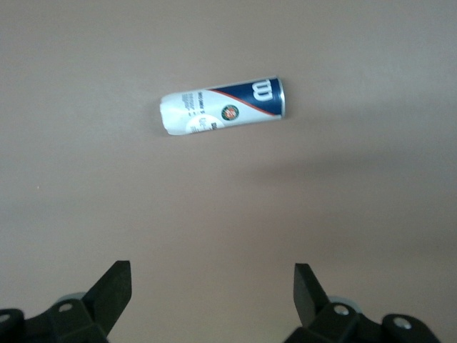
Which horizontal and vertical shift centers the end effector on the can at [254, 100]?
Right: 5.0cm and up: 16.0cm
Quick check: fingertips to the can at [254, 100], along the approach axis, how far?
31.6cm
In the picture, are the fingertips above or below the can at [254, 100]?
Below
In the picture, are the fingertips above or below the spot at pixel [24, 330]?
Above
